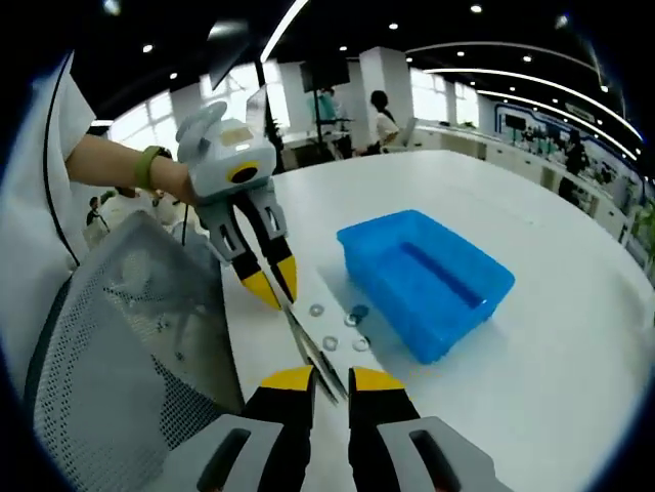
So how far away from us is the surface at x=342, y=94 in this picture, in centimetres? 349.7 cm.
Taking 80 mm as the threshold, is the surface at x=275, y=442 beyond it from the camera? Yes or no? No.
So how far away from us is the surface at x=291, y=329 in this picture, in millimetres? 207 mm.
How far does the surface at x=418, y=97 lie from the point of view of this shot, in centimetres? 372.9 cm.
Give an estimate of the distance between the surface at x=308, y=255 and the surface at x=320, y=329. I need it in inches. 4.9 in.
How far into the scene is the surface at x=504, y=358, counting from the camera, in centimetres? 14.3 cm.
